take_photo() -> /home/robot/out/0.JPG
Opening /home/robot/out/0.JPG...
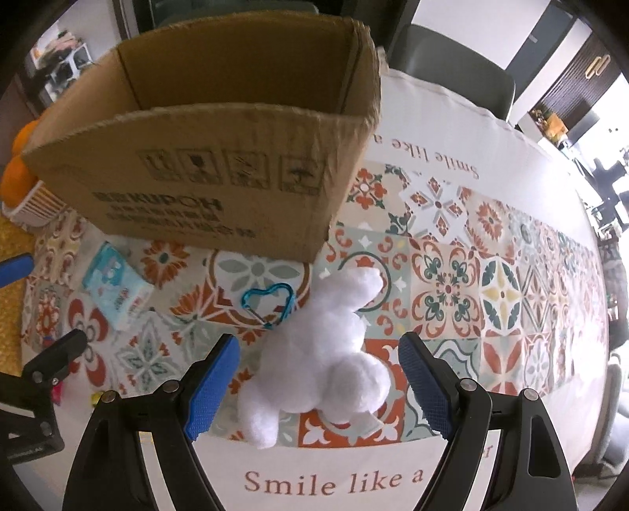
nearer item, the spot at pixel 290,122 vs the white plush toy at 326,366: the spot at pixel 290,122
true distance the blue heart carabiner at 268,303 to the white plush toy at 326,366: 8 centimetres
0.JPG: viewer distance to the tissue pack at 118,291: 15 centimetres
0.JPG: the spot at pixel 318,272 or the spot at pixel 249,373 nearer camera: the spot at pixel 249,373
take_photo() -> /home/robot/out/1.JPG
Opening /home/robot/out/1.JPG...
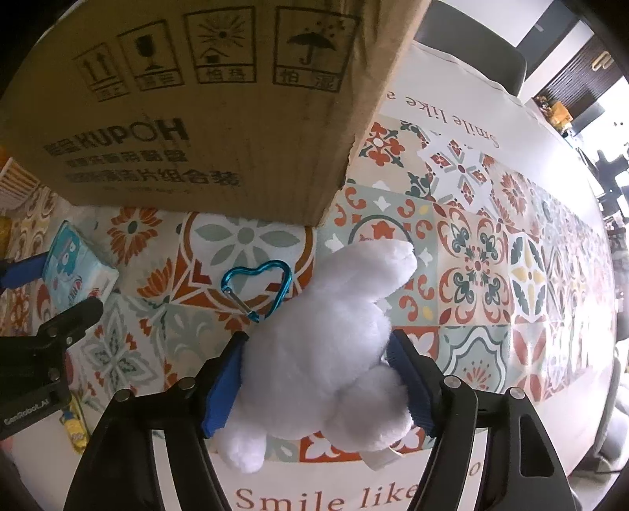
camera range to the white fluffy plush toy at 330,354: 9 centimetres
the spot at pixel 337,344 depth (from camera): 9 centimetres
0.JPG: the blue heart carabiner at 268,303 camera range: 19 centimetres
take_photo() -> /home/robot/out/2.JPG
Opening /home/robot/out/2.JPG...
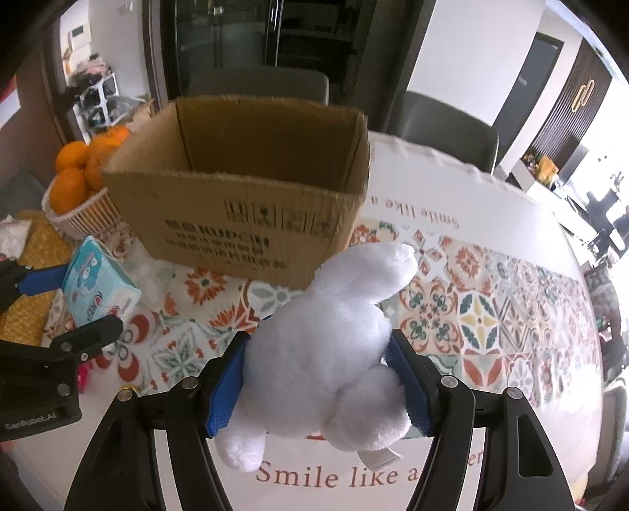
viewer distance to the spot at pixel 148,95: 97 centimetres
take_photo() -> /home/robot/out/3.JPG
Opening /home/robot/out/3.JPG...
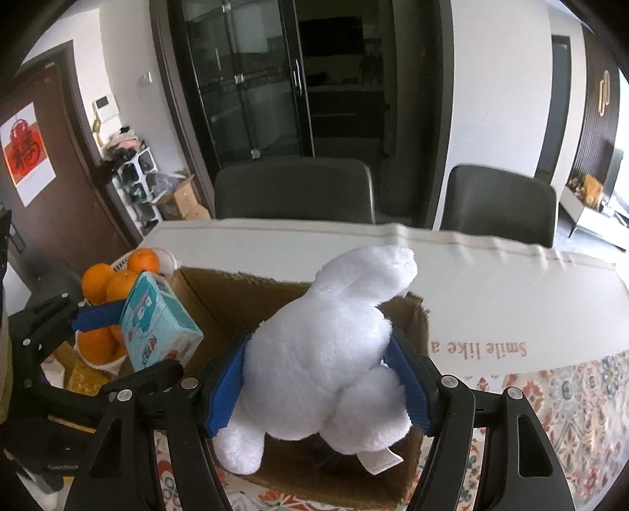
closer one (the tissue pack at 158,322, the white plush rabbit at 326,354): the white plush rabbit
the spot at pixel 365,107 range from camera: 121 centimetres
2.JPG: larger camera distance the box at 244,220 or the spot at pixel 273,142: the spot at pixel 273,142
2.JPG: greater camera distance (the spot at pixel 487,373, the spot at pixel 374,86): the spot at pixel 374,86
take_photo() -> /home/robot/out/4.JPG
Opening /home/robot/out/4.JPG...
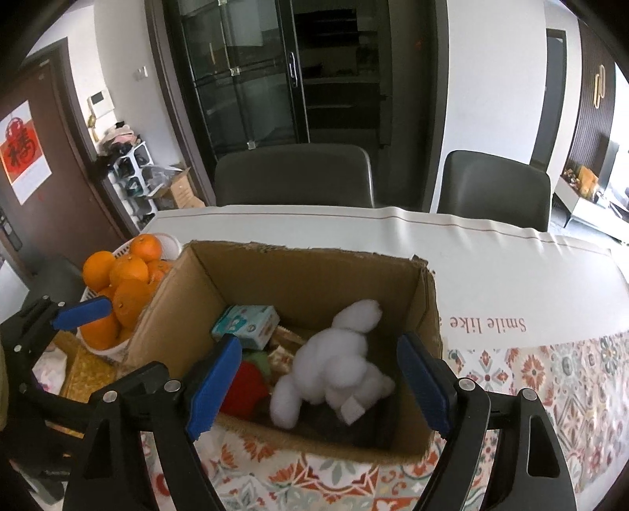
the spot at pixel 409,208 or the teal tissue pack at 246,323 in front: the teal tissue pack at 246,323
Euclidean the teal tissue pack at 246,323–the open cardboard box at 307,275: 10 centimetres
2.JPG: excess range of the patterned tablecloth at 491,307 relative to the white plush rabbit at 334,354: 21 centimetres
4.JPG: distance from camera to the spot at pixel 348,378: 17 centimetres
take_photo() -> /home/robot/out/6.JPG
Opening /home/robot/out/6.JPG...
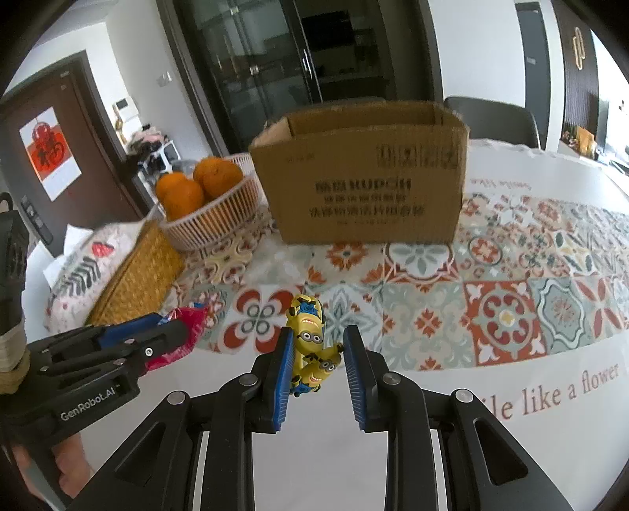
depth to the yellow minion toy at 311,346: 12 centimetres
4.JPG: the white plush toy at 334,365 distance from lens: 18 centimetres
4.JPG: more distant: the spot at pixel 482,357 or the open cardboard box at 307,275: the spot at pixel 482,357
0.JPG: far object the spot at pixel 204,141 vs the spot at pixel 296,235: the spot at pixel 296,235
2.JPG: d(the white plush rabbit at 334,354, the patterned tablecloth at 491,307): 33 centimetres
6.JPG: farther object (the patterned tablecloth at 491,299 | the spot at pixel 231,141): the spot at pixel 231,141
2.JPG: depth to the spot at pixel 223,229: 19 centimetres
